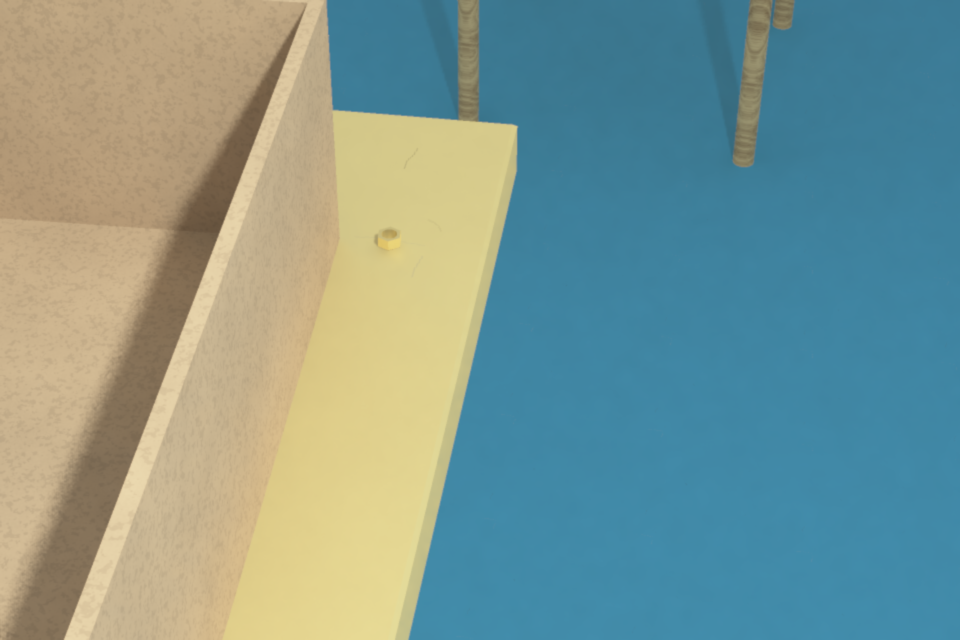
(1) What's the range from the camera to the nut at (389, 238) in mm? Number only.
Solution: 795
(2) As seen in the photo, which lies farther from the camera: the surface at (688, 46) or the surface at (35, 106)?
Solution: surface at (688, 46)
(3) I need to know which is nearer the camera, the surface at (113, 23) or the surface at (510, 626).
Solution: surface at (113, 23)
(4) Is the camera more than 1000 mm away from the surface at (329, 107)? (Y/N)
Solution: N
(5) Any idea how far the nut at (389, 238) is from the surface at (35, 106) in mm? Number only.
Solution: 161
